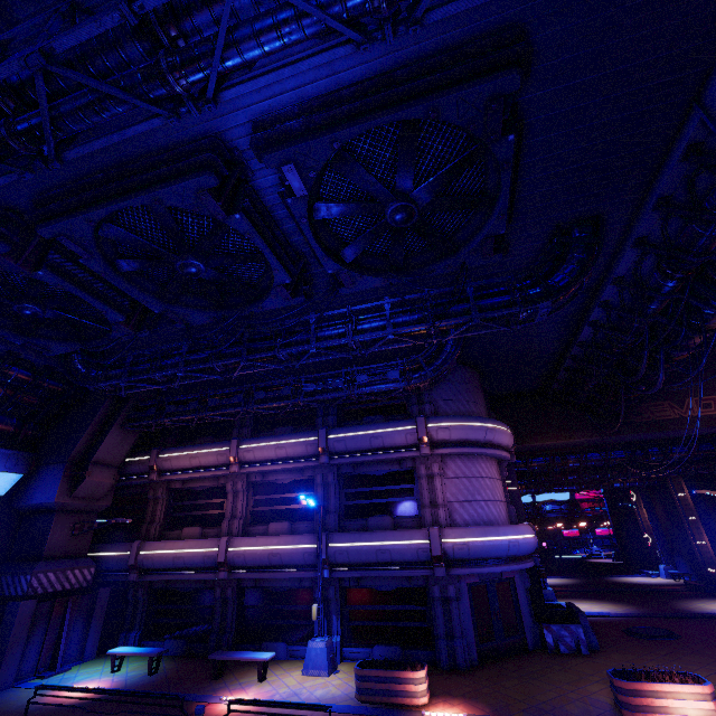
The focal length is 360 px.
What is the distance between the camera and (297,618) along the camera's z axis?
1576 centimetres

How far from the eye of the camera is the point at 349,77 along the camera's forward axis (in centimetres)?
704

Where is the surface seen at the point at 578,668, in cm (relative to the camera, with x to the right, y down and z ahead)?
(785, 1102, 1271)

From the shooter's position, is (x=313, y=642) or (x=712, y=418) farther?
(x=712, y=418)

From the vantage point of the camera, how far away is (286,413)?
2011 cm

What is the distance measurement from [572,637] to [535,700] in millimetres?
5354

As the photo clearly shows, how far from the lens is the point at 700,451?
23.3m

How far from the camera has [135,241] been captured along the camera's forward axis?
9.26 m

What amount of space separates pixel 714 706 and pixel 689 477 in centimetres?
2436

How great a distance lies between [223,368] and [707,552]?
117 ft

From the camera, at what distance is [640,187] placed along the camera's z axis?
31.6 feet

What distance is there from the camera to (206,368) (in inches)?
501

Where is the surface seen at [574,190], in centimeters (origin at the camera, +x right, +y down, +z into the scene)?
(584, -451, 966)

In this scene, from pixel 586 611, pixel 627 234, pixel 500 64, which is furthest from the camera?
pixel 586 611

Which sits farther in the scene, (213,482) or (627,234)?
(213,482)

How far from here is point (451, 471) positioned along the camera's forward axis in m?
16.3

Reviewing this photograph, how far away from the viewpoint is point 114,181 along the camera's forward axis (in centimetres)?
834

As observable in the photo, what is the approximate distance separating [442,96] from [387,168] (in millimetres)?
1981

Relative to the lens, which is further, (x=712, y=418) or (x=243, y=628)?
(x=712, y=418)

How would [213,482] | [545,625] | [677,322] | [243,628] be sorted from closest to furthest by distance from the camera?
[677,322]
[545,625]
[243,628]
[213,482]

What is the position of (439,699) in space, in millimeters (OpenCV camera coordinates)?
(2460, 10367, 10859)

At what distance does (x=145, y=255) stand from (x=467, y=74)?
9.17m

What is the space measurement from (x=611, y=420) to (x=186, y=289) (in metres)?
24.4
